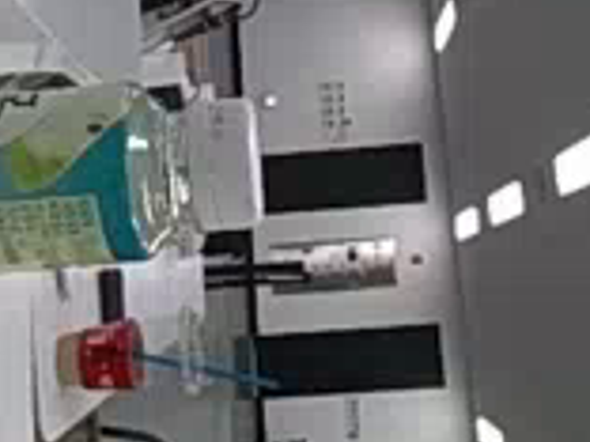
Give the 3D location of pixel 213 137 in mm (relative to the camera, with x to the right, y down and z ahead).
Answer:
(-24, -24, 236)

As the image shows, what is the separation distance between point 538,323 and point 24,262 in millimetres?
6421

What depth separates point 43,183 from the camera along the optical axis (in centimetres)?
22.5

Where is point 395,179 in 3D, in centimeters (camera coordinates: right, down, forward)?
(97.5, -42.3, 812.5)

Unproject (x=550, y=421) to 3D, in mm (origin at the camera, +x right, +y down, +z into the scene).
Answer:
(1871, 1464, 6241)

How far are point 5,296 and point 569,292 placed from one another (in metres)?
5.533

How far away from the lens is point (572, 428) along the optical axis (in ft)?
18.848

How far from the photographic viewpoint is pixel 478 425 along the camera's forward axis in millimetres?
8100

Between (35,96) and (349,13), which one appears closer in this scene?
(35,96)

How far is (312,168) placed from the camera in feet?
26.798

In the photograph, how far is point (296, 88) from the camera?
8148mm

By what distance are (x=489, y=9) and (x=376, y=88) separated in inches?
63.68

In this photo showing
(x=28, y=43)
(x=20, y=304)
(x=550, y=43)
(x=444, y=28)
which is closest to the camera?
(x=28, y=43)

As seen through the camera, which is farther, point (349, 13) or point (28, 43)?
point (349, 13)

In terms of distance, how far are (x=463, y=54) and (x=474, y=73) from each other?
0.355 metres

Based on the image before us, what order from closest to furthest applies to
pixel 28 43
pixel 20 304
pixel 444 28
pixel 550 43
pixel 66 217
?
pixel 66 217 < pixel 28 43 < pixel 20 304 < pixel 550 43 < pixel 444 28

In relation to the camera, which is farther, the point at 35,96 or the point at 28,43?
the point at 28,43

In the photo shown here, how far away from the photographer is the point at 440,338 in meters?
8.160

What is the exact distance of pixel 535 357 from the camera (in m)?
6.467

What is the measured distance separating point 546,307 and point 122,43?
233.04 inches

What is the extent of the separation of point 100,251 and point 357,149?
796.7 cm

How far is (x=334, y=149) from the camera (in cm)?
815.3

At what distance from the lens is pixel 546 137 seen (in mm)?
5768
